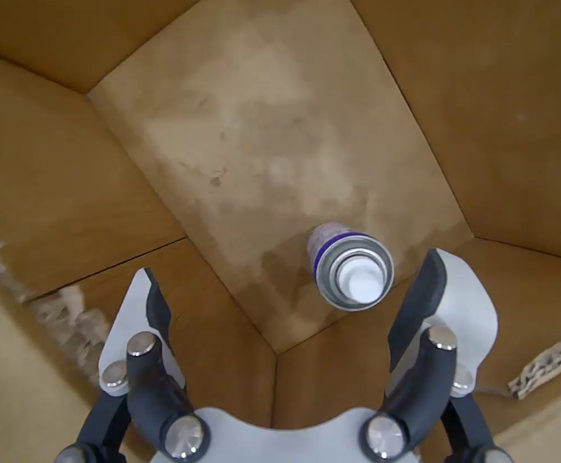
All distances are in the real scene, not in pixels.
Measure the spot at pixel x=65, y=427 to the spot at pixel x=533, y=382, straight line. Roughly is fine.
approx. 18 cm
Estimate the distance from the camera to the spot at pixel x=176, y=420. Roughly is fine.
approx. 6 cm
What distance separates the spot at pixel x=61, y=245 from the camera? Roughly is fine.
approx. 13 cm
